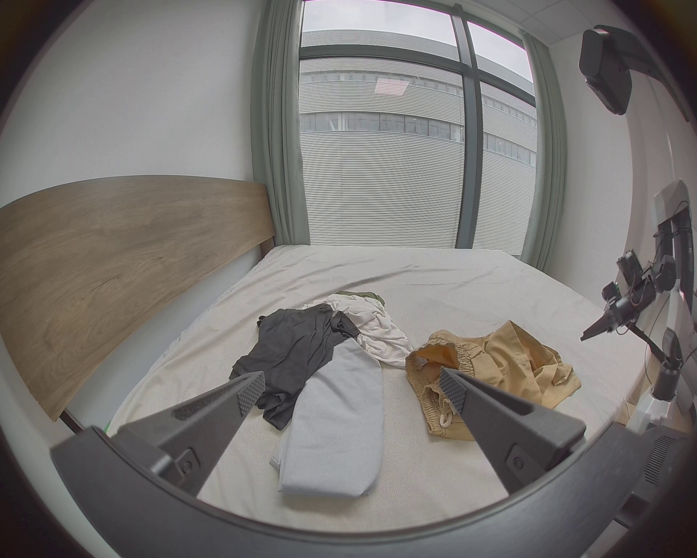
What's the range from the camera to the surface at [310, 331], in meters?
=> Its depth is about 0.468 m.
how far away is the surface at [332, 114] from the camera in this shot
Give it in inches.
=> It's about 45.3 in away.
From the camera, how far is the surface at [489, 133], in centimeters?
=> Roughly 109.6 cm from the viewpoint.
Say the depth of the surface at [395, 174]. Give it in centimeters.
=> The surface at [395, 174] sits about 134.9 cm away.
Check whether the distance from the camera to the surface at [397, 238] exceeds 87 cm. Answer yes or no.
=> yes
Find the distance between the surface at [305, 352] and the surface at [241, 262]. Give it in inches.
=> I'd say 34.0 in.
